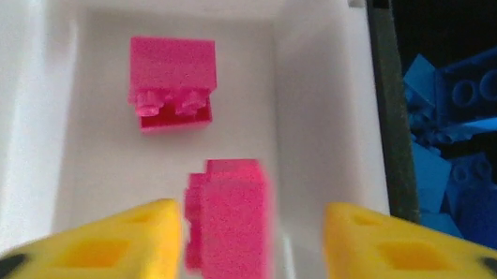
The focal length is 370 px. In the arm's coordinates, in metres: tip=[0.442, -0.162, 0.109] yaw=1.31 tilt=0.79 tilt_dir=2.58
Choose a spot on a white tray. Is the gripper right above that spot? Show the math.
White tray: at (39, 92)
Where the gripper would land: (252, 219)
Offset right in the picture ~ -0.061 m
Offset up in the picture ~ 0.036 m
Picture right, in the arm's axes = (cos(yaw), sin(yaw)) = (cos(1.31), sin(1.31)) = (0.258, 0.966)
Picture up, in the arm's axes = (-sin(yaw), cos(yaw)) = (-0.966, 0.258)
Move = offset right * picture right + offset up * picture up = -0.061 * (0.258, 0.966) + 0.036 * (-0.966, 0.258) = (-0.051, -0.050) m
Goal = tip + move = (0.442, -0.162) + (-0.051, -0.050) = (0.391, -0.212) m
Length of the move = sqrt((-0.051)**2 + (-0.050)**2) = 0.071 m
Lined up (within 0.02 m)? 0.071 >= 0.02, so no
